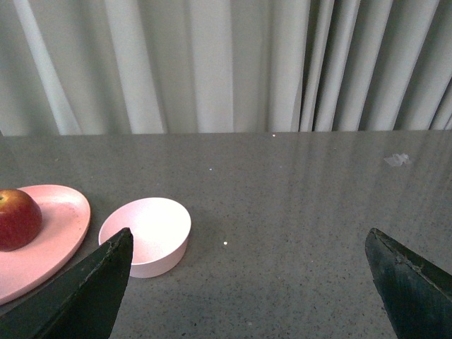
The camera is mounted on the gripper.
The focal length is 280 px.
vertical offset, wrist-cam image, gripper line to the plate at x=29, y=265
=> Down 22.2 cm
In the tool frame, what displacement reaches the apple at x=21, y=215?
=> Left 29.5 cm, down 17.6 cm and forward 23.0 cm
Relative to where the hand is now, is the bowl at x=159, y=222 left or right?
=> Left
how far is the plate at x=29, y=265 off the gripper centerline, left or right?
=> Left 27.1 cm
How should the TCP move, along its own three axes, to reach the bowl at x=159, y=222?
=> Left 11.2 cm, down 21.2 cm and forward 26.0 cm
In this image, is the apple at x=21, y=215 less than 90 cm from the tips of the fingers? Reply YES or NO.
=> YES
